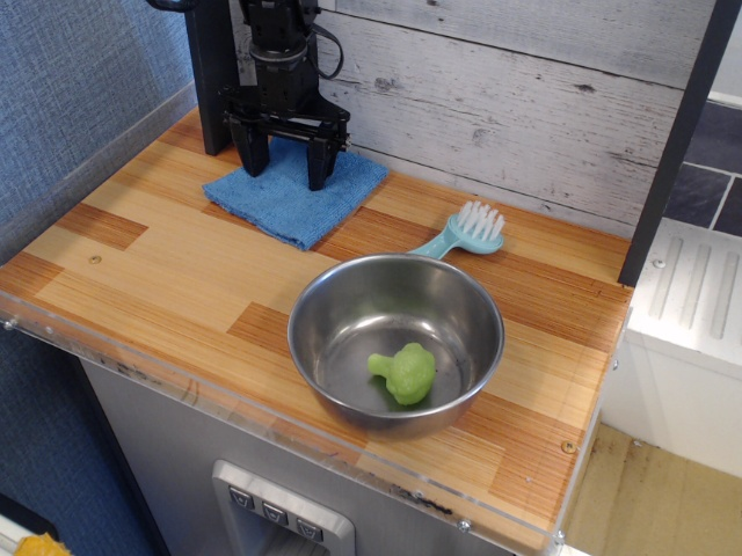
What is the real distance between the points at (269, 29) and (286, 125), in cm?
8.0
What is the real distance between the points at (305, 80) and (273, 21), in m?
0.06
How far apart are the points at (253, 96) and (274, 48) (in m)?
0.06
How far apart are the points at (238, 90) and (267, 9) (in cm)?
8.6
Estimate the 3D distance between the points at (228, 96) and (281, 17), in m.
0.09
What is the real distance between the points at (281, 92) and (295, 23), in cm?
4.9
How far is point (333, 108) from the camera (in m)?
0.52
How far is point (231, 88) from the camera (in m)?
0.53
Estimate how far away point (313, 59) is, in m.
0.52
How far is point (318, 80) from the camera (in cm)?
53.6
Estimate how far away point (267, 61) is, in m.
0.48
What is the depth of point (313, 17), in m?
0.49
